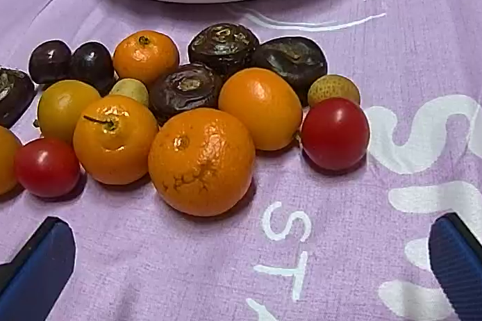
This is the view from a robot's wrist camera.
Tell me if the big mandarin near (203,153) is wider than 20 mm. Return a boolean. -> True
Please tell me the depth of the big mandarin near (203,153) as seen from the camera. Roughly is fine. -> 6 in.
